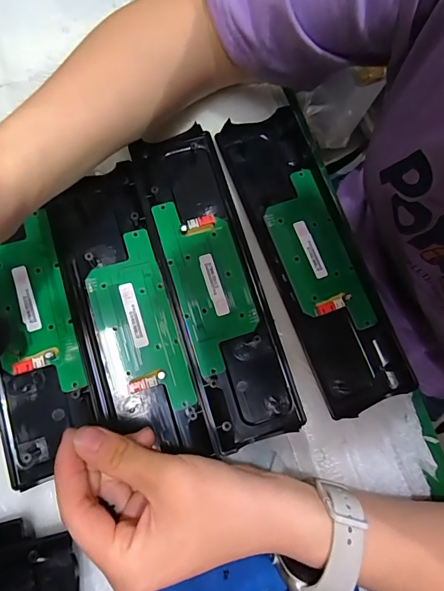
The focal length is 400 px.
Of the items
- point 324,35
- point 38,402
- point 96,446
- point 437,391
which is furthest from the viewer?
point 437,391

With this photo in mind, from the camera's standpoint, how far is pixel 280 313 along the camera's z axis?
311 mm

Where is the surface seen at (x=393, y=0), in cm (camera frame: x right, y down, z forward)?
(9.3, -16.1, 21.5)

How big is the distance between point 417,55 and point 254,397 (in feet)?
0.805

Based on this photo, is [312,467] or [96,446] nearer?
[96,446]

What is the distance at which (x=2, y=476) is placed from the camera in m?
0.277

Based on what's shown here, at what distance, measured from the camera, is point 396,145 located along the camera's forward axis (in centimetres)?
26.8

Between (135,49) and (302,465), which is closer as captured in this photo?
(135,49)

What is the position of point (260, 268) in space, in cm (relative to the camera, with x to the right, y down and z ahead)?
(3.1, -2.2, 32.1)

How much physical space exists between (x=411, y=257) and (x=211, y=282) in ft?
0.505

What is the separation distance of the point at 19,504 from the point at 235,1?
0.369 metres

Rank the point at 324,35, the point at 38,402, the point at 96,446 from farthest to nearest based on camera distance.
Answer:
the point at 38,402
the point at 324,35
the point at 96,446

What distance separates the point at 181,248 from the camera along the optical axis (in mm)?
307

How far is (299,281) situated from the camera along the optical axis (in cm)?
30.9

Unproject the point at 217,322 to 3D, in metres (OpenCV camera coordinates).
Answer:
(-0.003, 0.021, 0.297)

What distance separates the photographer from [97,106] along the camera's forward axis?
0.734 feet

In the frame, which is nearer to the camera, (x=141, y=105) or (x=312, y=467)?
(x=141, y=105)

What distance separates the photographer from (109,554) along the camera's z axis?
7.42 inches

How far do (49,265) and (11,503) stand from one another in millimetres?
169

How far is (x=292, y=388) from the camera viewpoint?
298 mm

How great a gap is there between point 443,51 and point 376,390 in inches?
8.80

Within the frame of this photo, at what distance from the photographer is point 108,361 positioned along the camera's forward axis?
0.288 metres

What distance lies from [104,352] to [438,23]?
28.6cm
